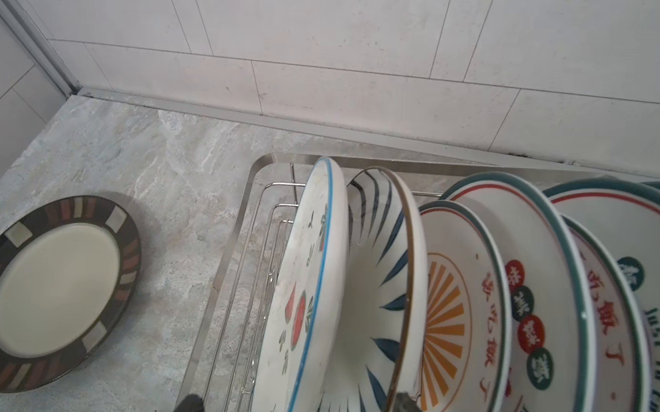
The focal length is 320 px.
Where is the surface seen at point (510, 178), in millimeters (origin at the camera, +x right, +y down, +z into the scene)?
(97, -13, 193)

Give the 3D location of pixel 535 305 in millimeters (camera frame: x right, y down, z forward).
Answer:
(104, 49, 177)

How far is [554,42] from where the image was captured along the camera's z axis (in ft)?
1.175

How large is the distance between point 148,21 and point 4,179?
324 millimetres

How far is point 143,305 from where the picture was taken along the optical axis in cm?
33.7

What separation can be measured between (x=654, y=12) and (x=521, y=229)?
27.3 centimetres

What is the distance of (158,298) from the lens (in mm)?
342

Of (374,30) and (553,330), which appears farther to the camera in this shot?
(374,30)

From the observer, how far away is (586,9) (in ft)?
1.092

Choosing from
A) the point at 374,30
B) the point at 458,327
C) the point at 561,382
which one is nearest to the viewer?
the point at 561,382

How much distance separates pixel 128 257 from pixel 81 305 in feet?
0.234

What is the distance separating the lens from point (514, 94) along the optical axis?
407 millimetres

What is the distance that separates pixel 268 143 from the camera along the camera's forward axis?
1.525 feet

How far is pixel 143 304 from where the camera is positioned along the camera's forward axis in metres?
0.337

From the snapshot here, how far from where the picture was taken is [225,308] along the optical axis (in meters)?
0.338

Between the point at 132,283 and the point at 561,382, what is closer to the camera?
the point at 561,382

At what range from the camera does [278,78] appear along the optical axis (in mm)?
465

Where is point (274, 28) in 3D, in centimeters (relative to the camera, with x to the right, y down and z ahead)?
(-7.4, -20.6, 41.1)

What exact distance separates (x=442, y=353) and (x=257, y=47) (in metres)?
0.405

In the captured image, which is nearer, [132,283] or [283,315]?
[283,315]

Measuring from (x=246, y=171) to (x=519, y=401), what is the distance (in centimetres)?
36.9

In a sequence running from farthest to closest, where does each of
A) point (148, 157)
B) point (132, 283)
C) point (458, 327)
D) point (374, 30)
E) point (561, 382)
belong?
point (148, 157) → point (374, 30) → point (132, 283) → point (458, 327) → point (561, 382)

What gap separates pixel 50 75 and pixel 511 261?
74.7 centimetres
